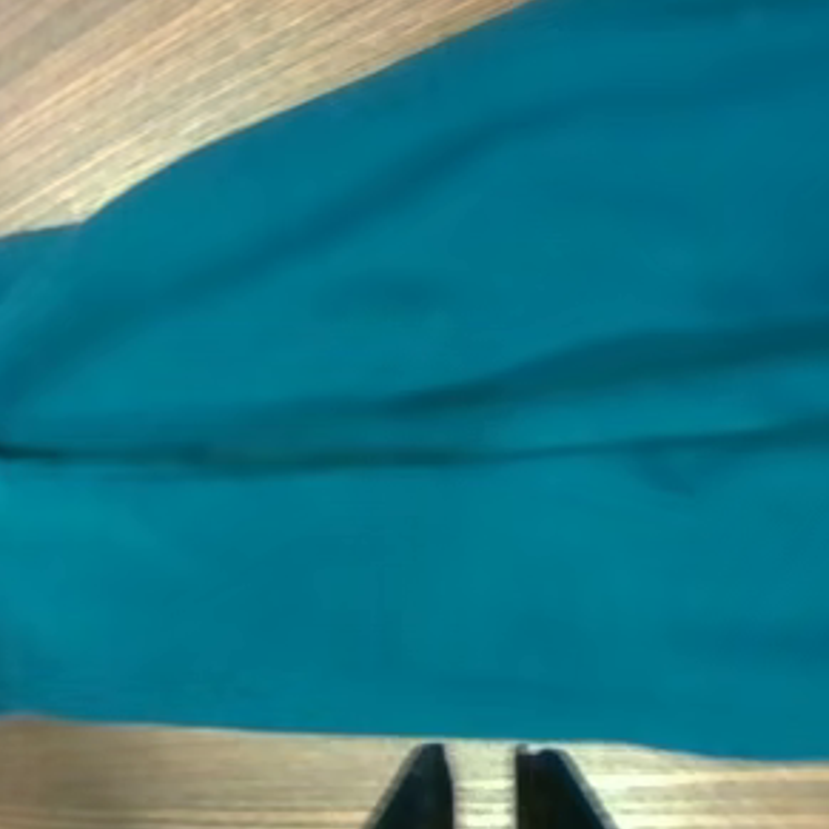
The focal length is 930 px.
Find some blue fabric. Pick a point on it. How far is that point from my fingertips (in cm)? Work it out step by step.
Where the fingertips would meet: at (501, 790), depth ~ 9.5 cm
Blue fabric: at (744, 380), depth ~ 22.5 cm
Forward = object depth - fingertip depth = 22.5 - 9.5 = 13.0 cm
Right of the fingertips ~ 5.9 cm
Down from the fingertips ~ -5.2 cm
Straight-line distance = sqrt(forward**2 + right**2 + down**2) = sqrt(13.0**2 + 5.9**2 + (-5.2)**2) = 15.2 cm
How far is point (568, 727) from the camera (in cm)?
26.0
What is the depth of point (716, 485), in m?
0.231
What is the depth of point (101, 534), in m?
0.336
